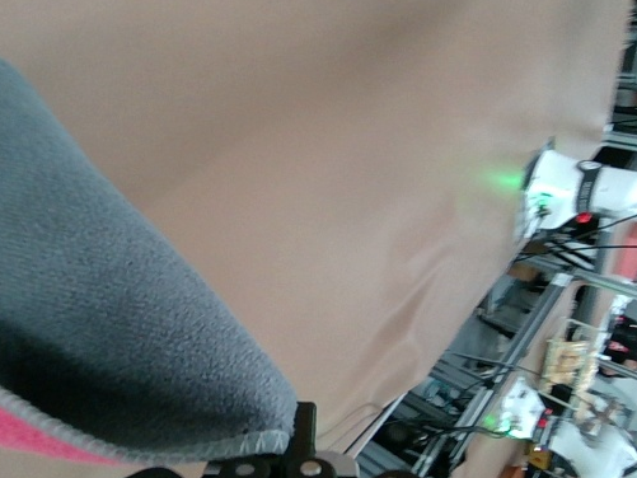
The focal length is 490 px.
Checking: how far is point <510, 182> from my camera right now? (in m) 1.147 m
What's the depth to point <408, 201>? (in m) 0.799 m
what is distance of point <43, 201> to the camera
(in m) 0.172 m
how far away is point <5, 398> from the camera in this shot
(in m) 0.127 m
What's the range from the camera to point <394, 173>? (in m) 0.742 m
Please tell me whether point <384, 220> or point <190, 430> is farther from the camera. Point <384, 220>
From point <394, 173>, how far is point <384, 220>? (in m) 0.073 m
